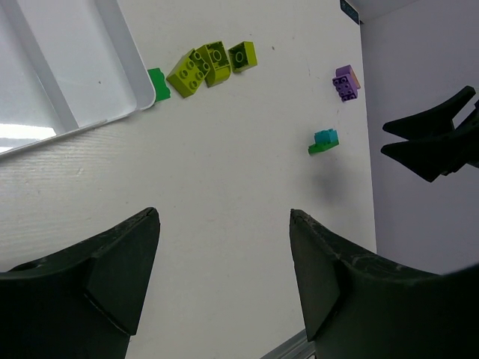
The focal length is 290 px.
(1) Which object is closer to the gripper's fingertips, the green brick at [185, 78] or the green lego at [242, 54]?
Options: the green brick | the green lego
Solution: the green brick
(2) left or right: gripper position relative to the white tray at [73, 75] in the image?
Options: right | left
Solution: right
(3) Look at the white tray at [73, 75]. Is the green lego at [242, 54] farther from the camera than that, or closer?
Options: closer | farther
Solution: farther
